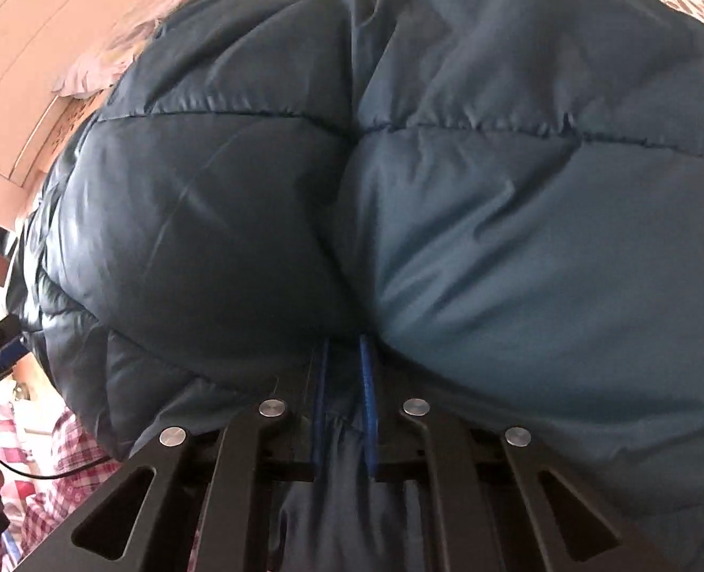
range to the surface at column 270, row 466 = 6.8 cm.
the surface at column 159, row 464 to the surface at column 431, row 425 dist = 6.6 cm.
z offset the surface at column 378, row 472 from the surface at column 228, row 535 = 2.7 cm.
estimated depth of the surface at column 437, row 431 = 7.4 cm.
the surface at column 283, row 265 or the surface at column 431, row 425 farther away = The surface at column 283, row 265.
